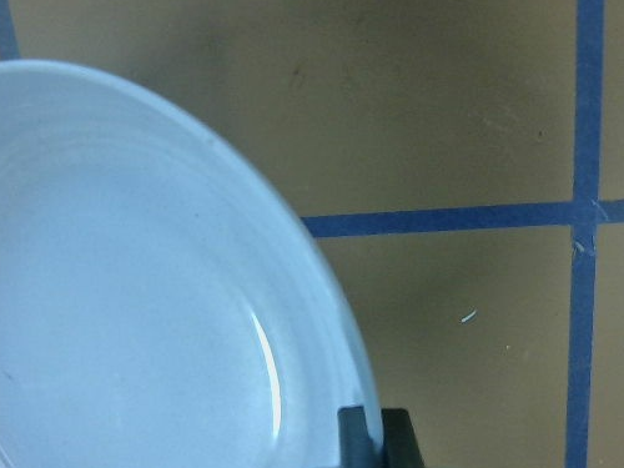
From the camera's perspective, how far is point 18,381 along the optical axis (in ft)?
0.62

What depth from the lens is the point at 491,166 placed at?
23.7cm

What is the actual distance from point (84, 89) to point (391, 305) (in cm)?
16.0

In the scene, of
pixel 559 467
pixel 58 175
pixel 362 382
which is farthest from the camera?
pixel 559 467

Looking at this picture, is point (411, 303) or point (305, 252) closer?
point (305, 252)

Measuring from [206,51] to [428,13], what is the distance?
0.300ft

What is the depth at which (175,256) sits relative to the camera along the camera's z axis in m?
0.17

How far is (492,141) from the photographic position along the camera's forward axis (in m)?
0.23

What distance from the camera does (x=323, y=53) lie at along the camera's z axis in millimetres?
235

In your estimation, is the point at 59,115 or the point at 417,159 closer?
the point at 59,115

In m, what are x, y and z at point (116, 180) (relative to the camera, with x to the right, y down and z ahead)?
(-0.055, -0.015, 0.164)

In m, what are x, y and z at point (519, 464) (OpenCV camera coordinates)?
(0.099, 0.110, 0.273)

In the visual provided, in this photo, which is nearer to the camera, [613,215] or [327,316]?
[327,316]

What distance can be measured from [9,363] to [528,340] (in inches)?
8.05

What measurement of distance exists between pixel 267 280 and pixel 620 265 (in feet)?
0.54

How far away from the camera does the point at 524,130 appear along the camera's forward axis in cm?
23.2

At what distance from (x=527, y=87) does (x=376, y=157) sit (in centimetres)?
6.6

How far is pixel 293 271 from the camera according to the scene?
15.4 centimetres

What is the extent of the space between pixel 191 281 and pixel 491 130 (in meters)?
0.14

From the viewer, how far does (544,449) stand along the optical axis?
26.9 cm

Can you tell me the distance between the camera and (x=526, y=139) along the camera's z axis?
9.15 inches

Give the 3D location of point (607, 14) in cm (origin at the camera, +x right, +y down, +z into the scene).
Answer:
(11.2, -8.3, 21.6)

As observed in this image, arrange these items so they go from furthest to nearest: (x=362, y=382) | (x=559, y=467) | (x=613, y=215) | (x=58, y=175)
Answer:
1. (x=559, y=467)
2. (x=613, y=215)
3. (x=58, y=175)
4. (x=362, y=382)
